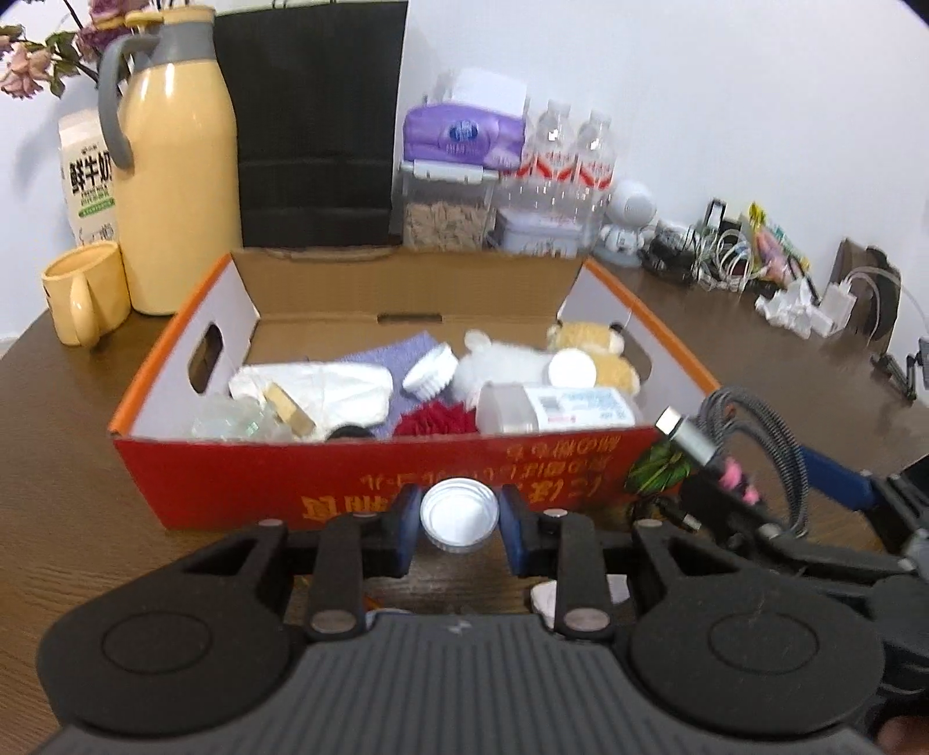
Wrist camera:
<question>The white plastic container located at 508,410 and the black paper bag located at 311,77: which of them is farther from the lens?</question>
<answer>The black paper bag</answer>
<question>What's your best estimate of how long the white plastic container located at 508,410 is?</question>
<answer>3.4 inches</answer>
